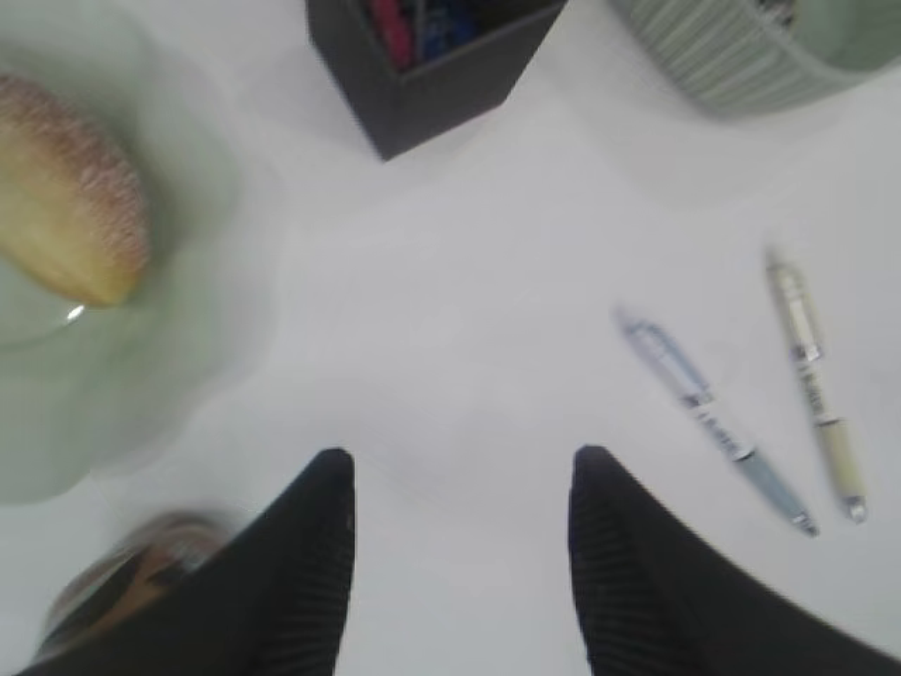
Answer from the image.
Query: The pen holder at pixel (408, 106) and the grey-green basket at pixel (742, 64): which one is farther from the gripper's fingertips?
Result: the grey-green basket
Query: In comparison with the pen holder at pixel (408, 106), is the blue-grey pen at pixel (649, 338) positioned left or right in the photo?
Result: right
Query: vertically in the picture, does the pen holder at pixel (408, 106) go down or up to reach the blue-grey pen at pixel (649, 338)?
Result: down
Query: In the direction the gripper is pointing, would moving 10 centimetres leave the fingertips short of the blue-grey pen at pixel (649, 338)? Reply YES or NO.
Result: YES
